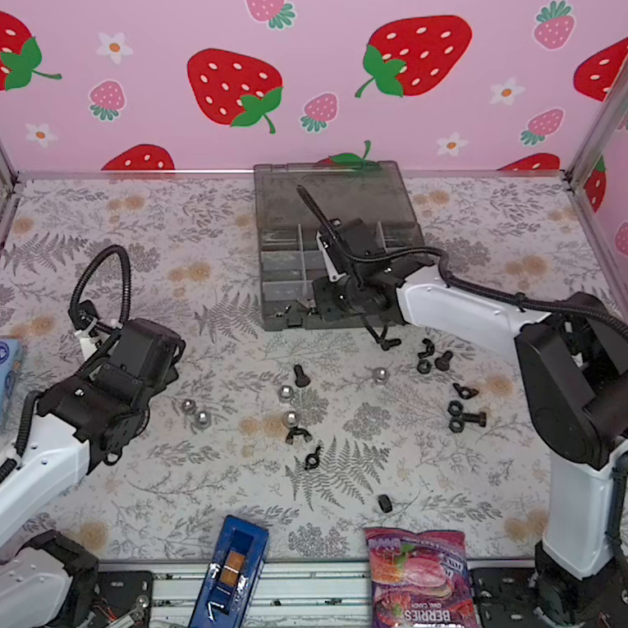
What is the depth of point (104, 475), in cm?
85.6
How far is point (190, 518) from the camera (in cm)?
82.2
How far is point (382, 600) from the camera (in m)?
0.735
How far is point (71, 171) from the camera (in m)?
1.272
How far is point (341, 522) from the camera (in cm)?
82.0
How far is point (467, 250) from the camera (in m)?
1.115
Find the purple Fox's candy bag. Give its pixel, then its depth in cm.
(424, 607), 72.8 cm
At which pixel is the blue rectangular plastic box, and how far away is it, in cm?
(223, 592), 71.2 cm
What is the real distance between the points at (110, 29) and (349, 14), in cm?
40.6
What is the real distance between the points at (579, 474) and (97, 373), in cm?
48.5
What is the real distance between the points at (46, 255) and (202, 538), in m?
0.573
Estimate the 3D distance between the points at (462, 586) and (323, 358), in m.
0.362
